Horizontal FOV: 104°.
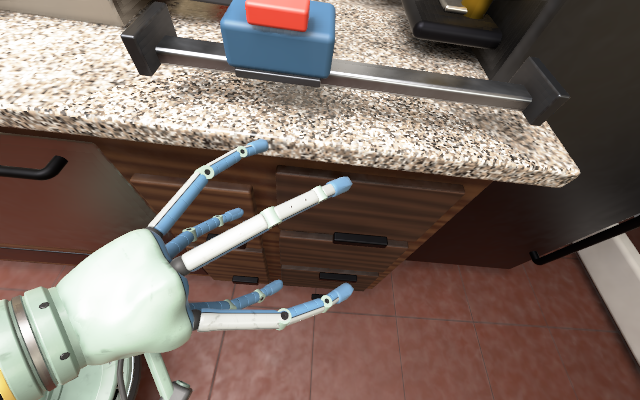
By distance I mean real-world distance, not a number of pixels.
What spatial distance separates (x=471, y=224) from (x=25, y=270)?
1.75m

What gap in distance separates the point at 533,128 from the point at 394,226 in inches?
11.84

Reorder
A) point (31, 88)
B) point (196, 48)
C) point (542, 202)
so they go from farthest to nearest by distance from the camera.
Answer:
point (542, 202) → point (31, 88) → point (196, 48)

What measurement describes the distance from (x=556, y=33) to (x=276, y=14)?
0.44 meters

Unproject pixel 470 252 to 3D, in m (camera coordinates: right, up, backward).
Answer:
(0.656, -0.229, -1.098)

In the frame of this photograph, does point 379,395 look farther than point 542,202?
Yes

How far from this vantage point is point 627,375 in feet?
3.47

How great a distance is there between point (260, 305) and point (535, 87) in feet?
3.50

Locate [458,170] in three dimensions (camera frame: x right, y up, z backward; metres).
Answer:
(0.201, 0.043, -0.365)

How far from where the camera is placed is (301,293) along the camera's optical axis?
109.1 cm

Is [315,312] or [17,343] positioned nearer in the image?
[17,343]

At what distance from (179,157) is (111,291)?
340mm

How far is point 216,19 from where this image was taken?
48.6 centimetres

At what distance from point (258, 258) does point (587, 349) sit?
57.77 inches

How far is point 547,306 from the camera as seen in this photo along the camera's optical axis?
118.2 centimetres

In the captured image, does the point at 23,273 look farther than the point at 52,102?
Yes

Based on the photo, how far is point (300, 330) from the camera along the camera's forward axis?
1.01 m

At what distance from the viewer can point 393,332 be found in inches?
41.21

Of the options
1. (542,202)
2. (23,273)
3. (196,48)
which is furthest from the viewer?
(23,273)

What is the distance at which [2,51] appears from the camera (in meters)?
0.36

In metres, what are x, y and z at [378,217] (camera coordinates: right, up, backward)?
(0.127, -0.038, -0.547)

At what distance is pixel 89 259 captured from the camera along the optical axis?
0.16m

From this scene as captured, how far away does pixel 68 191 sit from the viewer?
0.55 meters
